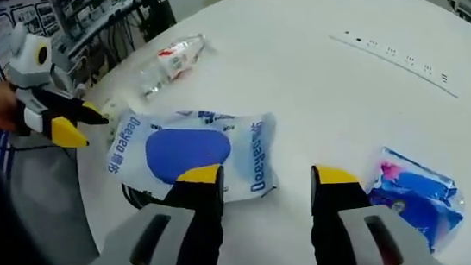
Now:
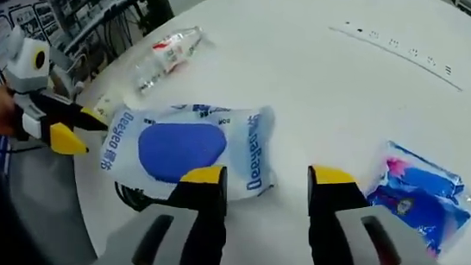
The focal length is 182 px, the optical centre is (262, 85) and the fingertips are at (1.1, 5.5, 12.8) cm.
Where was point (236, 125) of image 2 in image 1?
[240, 131]
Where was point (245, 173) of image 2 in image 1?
[249, 176]
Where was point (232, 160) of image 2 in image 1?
[236, 164]
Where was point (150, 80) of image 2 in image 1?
[155, 86]
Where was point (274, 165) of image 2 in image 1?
[276, 168]
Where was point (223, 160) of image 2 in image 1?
[227, 164]
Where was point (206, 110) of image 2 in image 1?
[211, 116]
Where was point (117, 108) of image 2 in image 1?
[123, 112]
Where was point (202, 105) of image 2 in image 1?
[207, 112]
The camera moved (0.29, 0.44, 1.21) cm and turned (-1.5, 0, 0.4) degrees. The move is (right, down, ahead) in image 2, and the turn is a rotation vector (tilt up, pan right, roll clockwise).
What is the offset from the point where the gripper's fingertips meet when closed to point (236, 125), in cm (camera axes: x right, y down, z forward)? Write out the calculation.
Same point in image 1: (240, 131)
Lens distortion: small
Corrected for the turn = (240, 131) rotated by (1.5, 0, -0.4) degrees = (240, 126)
Shift in x = 240 - 236 = 4 px, too small to triangulate
Estimated depth ≈ 19.7 cm
Right of the camera = (x - centre x) · depth / focal length = (236 - 262) · 19.7 / 182 = -2.8 cm
Down from the camera = (y - centre y) · depth / focal length = (125 - 85) · 19.7 / 182 = 4.3 cm
From the fingertips = (right, down, depth) - fingertips = (-2.8, 4.3, 19.7) - (1.1, 5.5, 12.8) = (-3.9, -1.2, 6.9) cm
If I closed now, would that point be between the fingertips? no
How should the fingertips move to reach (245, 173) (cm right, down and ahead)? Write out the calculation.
Same point in image 1: (249, 176)
Lens distortion: small
Corrected for the turn = (249, 176) rotated by (1.5, 0, -0.4) degrees = (250, 170)
Shift in x = 250 - 245 = 5 px, too small to triangulate
Estimated depth ≈ 14.6 cm
Right of the camera ≈ -1.5 cm
Down from the camera ≈ 7.6 cm
From the fingertips = (right, down, depth) - fingertips = (-1.5, 7.6, 14.6) - (1.1, 5.5, 12.8) = (-2.6, 2.1, 1.8) cm
If I closed now, would that point be between the fingertips? no
